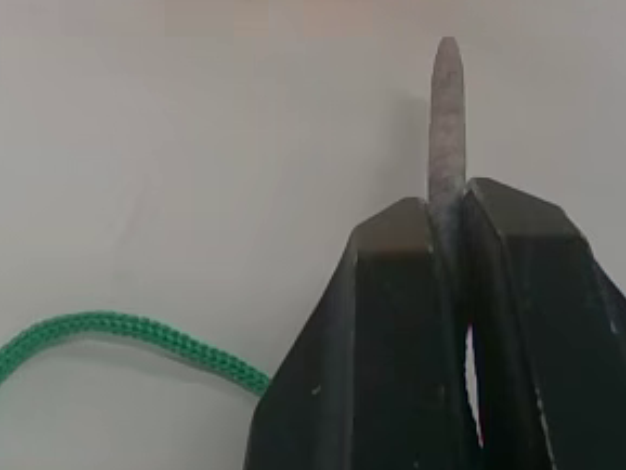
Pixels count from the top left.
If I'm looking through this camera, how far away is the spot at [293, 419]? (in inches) 2.6 in
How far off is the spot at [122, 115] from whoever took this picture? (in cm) 13.9 cm
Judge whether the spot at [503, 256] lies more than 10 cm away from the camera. no
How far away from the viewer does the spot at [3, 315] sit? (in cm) 12.0 cm
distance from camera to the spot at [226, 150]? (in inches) 5.4 in
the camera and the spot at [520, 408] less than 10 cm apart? yes
